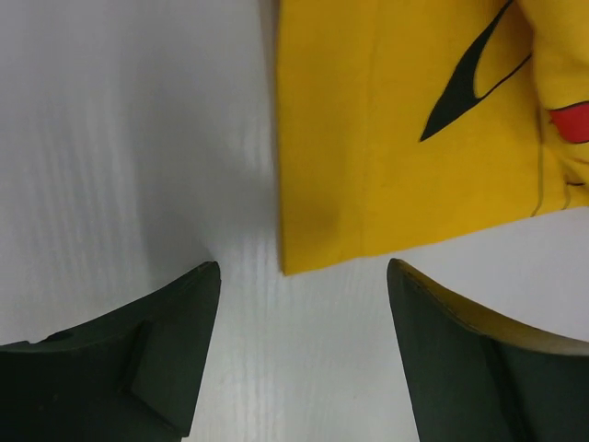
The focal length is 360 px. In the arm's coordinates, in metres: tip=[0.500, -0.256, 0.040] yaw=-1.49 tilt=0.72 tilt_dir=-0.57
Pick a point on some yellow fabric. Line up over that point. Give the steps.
Yellow fabric: pixel (366, 66)
Going straight down, the gripper lands at: (288, 256)
Error right in the picture ≈ 0.034 m
Error up in the picture ≈ 0.078 m
Picture right, in the arm's axes = (cos(yaw), sin(yaw)) = (cos(-1.49), sin(-1.49)) = (0.081, -0.997)
Picture up, in the arm's axes = (-sin(yaw), cos(yaw)) = (0.997, 0.081)
Move = error right × picture right + error up × picture up = 0.034 × (0.081, -0.997) + 0.078 × (0.997, 0.081) = (0.081, -0.028) m
Target = tip + move = (0.500, -0.256) + (0.081, -0.028) = (0.581, -0.284) m
Length of the move = √(0.081² + (-0.028)²) = 0.086 m
Lined up before moving (within 0.02 m)? 0.086 ≥ 0.02, so no
